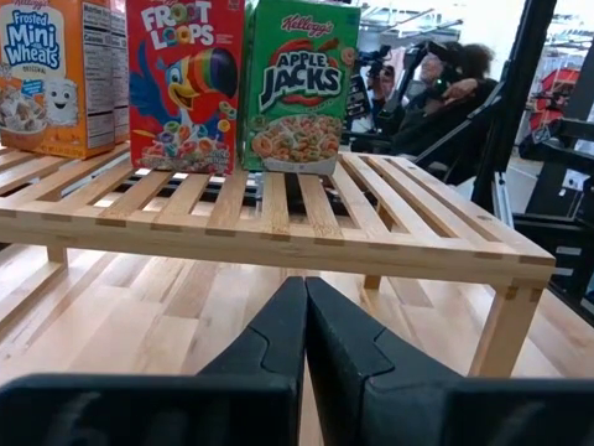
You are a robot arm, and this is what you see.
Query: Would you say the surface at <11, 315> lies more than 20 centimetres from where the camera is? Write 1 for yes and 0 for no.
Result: 1
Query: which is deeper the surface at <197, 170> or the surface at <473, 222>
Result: the surface at <197, 170>
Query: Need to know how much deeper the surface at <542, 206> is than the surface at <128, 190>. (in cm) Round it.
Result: 304 centimetres
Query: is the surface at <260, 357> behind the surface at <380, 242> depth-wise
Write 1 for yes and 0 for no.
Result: 0
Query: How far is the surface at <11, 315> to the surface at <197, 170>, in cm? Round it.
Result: 25 centimetres
